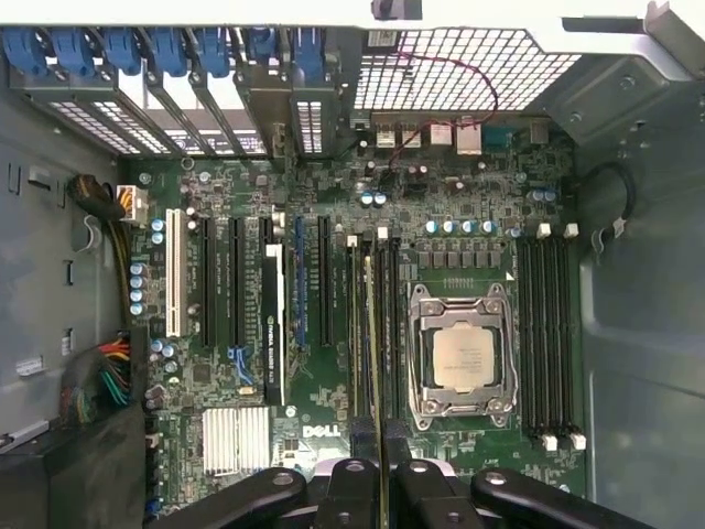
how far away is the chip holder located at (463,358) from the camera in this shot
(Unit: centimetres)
30.4 cm
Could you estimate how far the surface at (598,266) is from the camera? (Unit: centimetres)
30.4 cm
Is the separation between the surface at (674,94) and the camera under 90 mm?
No
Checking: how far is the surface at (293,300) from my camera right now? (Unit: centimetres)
28.6 cm
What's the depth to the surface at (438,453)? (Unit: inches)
12.1 in
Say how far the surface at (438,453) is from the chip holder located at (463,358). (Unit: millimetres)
70 mm
